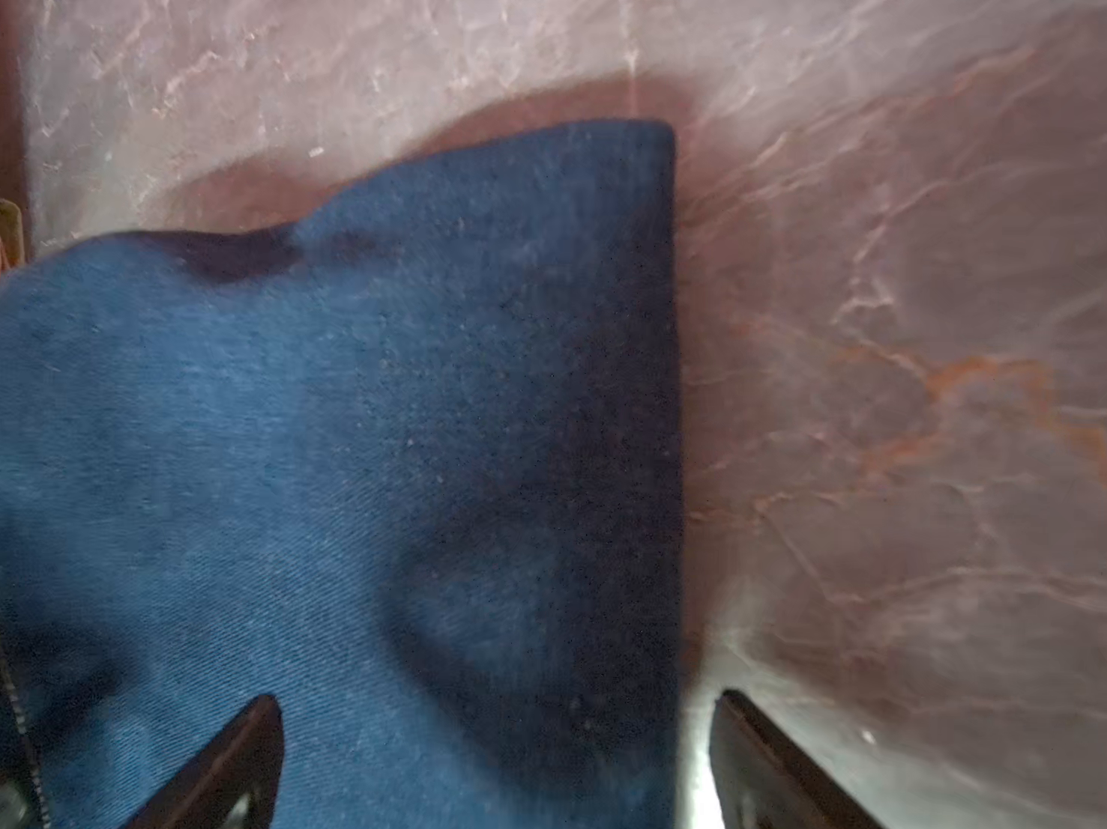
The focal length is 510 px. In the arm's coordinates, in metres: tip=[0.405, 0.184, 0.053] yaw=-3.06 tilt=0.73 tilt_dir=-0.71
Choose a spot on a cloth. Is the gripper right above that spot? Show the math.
Cloth: pixel (405, 522)
Going straight down, the gripper lands at: (536, 679)
Gap right in the image ≈ -0.028 m
Gap up in the image ≈ 0.032 m
Image right, in the arm's axes = (cos(yaw), sin(yaw)) = (cos(-3.06), sin(-3.06)) = (-0.997, -0.082)
Image up, in the arm's axes = (-sin(yaw), cos(yaw)) = (0.082, -0.997)
Move = gap right × image right + gap up × image up = -0.028 × (-0.997, -0.082) + 0.032 × (0.082, -0.997) = (0.031, -0.030) m
New position = tip + move = (0.405, 0.184) + (0.031, -0.030) = (0.436, 0.154) m
Length of the move = √(0.031² + (-0.030)²) = 0.043 m
Lined up (within 0.02 m)? 0.043 ≥ 0.02, so no
